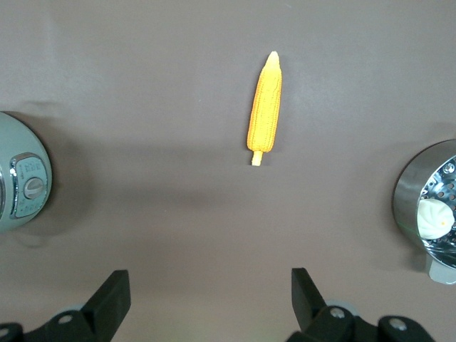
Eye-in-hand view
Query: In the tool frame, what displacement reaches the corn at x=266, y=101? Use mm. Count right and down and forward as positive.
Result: [80, -146, 344]
